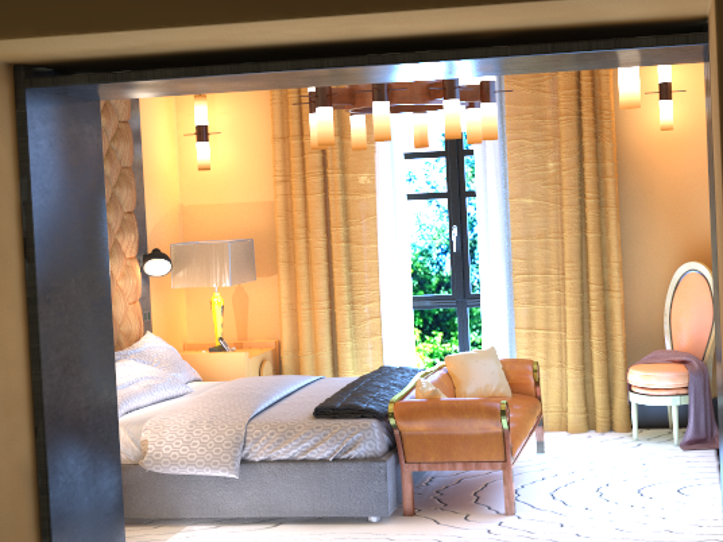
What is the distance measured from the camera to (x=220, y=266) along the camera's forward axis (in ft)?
26.7

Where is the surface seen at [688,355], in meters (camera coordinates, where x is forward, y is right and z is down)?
(7.58, 2.11, 0.55)

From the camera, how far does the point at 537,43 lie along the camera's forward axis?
13.1 feet

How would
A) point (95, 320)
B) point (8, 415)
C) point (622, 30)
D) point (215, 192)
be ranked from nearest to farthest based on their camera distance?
1. point (622, 30)
2. point (8, 415)
3. point (95, 320)
4. point (215, 192)

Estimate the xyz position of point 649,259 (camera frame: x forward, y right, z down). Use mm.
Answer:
(8081, 1978, -77)

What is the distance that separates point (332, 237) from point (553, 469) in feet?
7.83

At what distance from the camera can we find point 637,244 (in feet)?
26.5

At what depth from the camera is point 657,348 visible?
811 cm

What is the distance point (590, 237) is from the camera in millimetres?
7958

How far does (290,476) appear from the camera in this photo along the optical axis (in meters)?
6.21

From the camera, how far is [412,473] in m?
6.25

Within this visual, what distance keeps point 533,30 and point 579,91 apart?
4.07 meters

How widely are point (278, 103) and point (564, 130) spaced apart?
2.02 metres

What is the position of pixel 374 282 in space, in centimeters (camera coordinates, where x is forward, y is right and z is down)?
(844, 9, 8)

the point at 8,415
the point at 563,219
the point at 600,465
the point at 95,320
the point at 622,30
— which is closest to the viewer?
the point at 622,30

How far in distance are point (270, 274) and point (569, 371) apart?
2289mm

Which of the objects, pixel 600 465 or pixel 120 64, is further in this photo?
pixel 600 465

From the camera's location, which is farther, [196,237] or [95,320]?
[196,237]

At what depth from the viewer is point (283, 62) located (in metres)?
4.22

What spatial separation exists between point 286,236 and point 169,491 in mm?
2620

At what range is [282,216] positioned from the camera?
8529 mm

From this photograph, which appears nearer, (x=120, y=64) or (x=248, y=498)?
(x=120, y=64)

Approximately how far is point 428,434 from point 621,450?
1.80 metres
